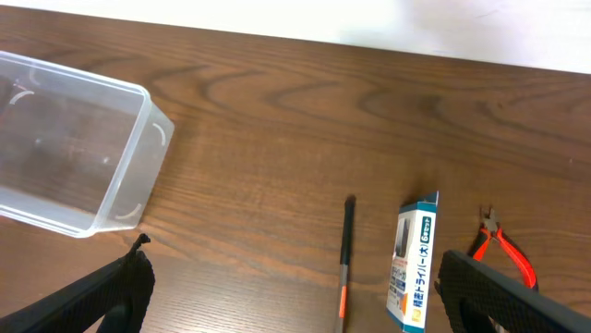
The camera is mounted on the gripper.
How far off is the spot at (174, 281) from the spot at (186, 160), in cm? 16.6 centimetres
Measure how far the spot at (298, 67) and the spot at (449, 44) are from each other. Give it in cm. 21.2 centimetres
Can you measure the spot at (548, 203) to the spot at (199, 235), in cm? 46.1 centimetres
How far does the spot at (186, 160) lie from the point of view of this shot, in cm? 43.5 centimetres
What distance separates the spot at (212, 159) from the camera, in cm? 43.3 centimetres
